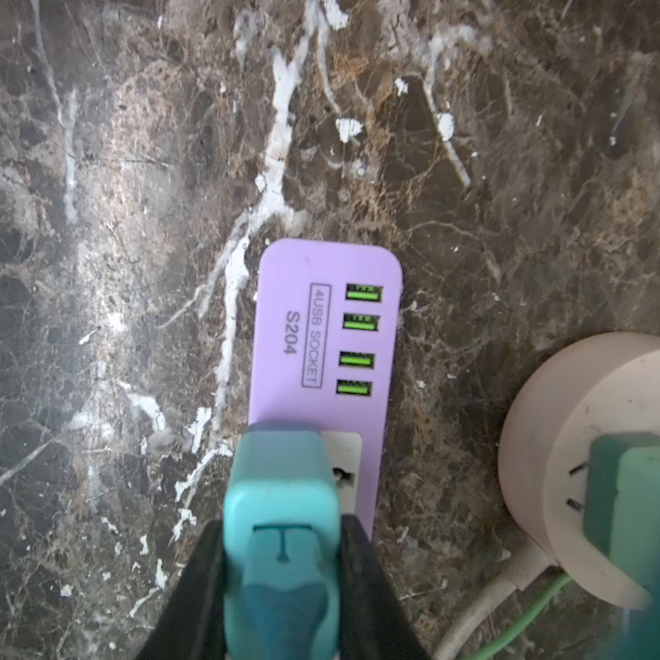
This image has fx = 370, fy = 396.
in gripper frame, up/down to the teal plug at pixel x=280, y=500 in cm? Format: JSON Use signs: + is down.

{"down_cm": -2}

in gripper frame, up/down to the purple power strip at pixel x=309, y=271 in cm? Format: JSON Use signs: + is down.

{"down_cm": -5}

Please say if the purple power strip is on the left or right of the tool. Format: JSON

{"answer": "right"}

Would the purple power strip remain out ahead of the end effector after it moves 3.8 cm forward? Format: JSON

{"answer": true}

